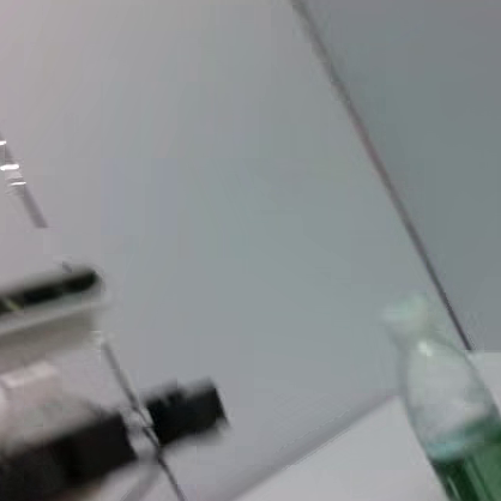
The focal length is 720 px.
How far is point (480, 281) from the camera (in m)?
0.884
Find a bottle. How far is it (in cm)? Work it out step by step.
Location: (457, 424)
Edges: (413, 426), (488, 391)
Size in pixels = sqrt((488 - 413)^2 + (426 - 391)^2) = 83 px
Real size: about 5.7 cm
Depth = focal length * real size / size in pixels = 720 * 5.7 / 83 = 49.4 cm
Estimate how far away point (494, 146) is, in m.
0.745
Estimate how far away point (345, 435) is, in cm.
88.5
